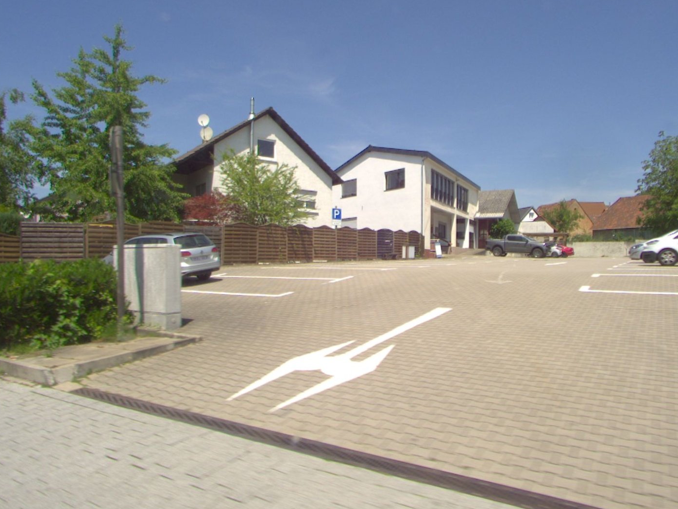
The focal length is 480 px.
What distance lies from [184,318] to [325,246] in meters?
16.7

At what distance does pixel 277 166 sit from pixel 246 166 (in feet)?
20.3

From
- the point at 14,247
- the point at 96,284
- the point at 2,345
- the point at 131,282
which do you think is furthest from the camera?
the point at 14,247

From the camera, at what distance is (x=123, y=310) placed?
7.61m

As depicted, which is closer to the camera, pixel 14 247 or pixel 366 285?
pixel 366 285

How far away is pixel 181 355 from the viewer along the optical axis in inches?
257

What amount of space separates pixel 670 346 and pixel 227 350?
558 centimetres

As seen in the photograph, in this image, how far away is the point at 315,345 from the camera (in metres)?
6.48

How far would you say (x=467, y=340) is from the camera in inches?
243

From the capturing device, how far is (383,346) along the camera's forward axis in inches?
246

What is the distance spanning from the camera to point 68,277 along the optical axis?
7.71 meters

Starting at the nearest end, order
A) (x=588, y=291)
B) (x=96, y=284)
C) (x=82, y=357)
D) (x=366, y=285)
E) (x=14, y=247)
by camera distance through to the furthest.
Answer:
1. (x=82, y=357)
2. (x=96, y=284)
3. (x=588, y=291)
4. (x=366, y=285)
5. (x=14, y=247)

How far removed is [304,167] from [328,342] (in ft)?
82.4

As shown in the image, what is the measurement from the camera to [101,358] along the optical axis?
603 cm

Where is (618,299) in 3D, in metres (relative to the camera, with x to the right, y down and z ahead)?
(4.97, 0.76, 8.20)

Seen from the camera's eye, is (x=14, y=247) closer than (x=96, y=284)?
No

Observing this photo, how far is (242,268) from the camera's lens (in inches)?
715

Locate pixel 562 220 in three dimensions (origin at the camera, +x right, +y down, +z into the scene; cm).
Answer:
(2968, -432, 6180)

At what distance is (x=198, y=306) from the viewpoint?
33.4 ft

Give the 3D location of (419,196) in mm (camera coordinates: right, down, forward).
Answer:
(5868, -4049, 34219)

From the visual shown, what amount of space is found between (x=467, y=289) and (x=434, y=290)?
72 centimetres

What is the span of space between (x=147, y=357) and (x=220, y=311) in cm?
302

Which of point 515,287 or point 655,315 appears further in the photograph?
point 515,287
